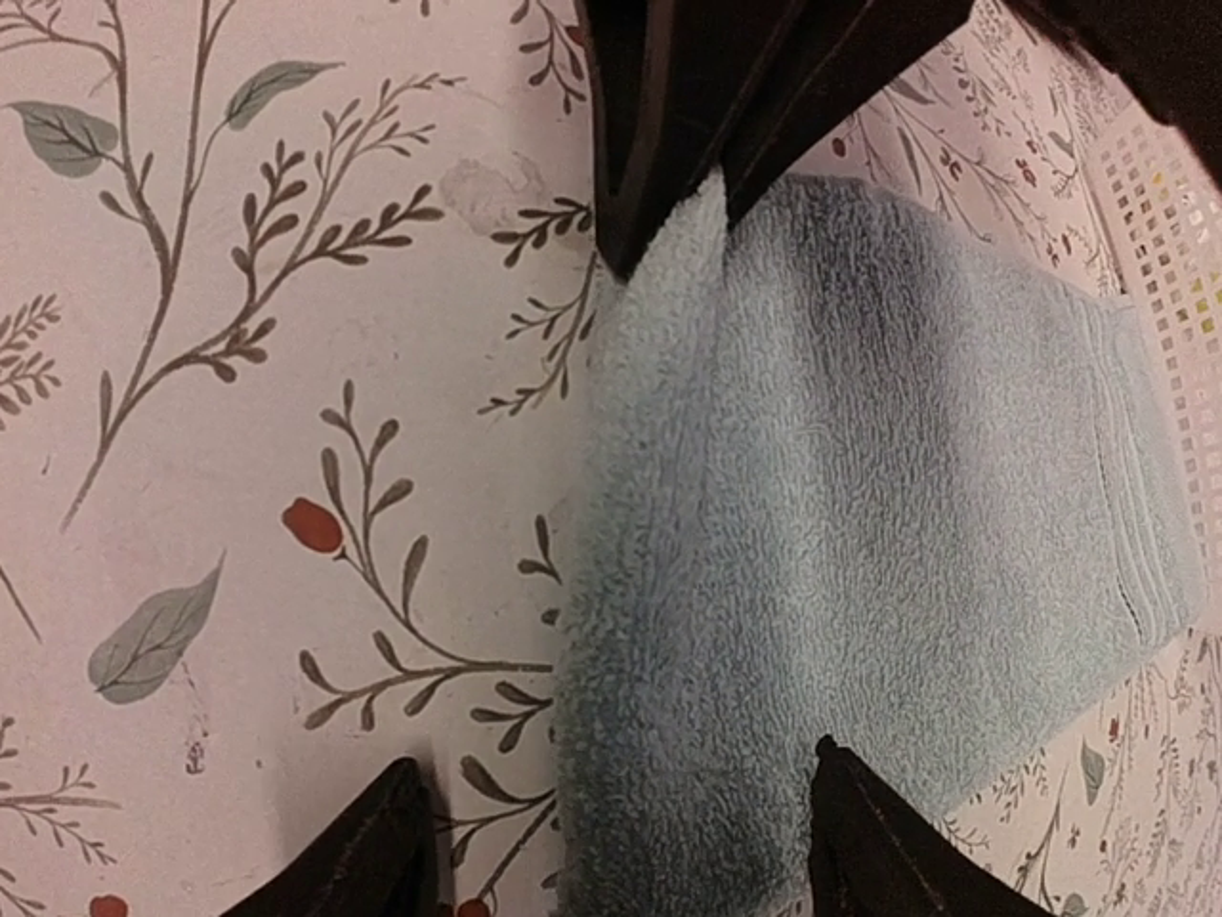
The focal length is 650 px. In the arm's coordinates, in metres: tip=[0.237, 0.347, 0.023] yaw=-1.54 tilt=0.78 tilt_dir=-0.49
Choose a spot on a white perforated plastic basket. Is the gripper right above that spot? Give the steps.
White perforated plastic basket: pixel (1159, 205)
Spot straight below the gripper: (594, 770)
Error right in the picture ~ 0.303 m
Error up in the picture ~ 0.201 m
Picture right, in the arm's axes = (cos(yaw), sin(yaw)) = (cos(-1.54), sin(-1.54)) = (0.031, -1.000)
Picture up, in the arm's axes = (-sin(yaw), cos(yaw)) = (1.000, 0.031)
Move = error right * picture right + error up * picture up = 0.303 * (0.031, -1.000) + 0.201 * (1.000, 0.031) = (0.210, -0.297) m
Target = tip + move = (0.237, 0.347) + (0.210, -0.297) = (0.447, 0.050) m
Length of the move = sqrt(0.210**2 + (-0.297)**2) = 0.364 m
Lined up (within 0.02 m)? 0.364 >= 0.02, so no
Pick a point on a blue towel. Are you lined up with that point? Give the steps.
Blue towel: pixel (884, 516)
Spot straight below the gripper: (594, 770)
Error right in the picture ~ 0.075 m
Error up in the picture ~ 0.047 m
Picture right, in the arm's axes = (cos(yaw), sin(yaw)) = (cos(-1.54), sin(-1.54)) = (0.031, -1.000)
Picture up, in the arm's axes = (-sin(yaw), cos(yaw)) = (1.000, 0.031)
Move = error right * picture right + error up * picture up = 0.075 * (0.031, -1.000) + 0.047 * (1.000, 0.031) = (0.049, -0.074) m
Target = tip + move = (0.237, 0.347) + (0.049, -0.074) = (0.286, 0.273) m
Length of the move = sqrt(0.049**2 + (-0.074)**2) = 0.089 m
Lined up (within 0.02 m)? 0.089 >= 0.02, so no
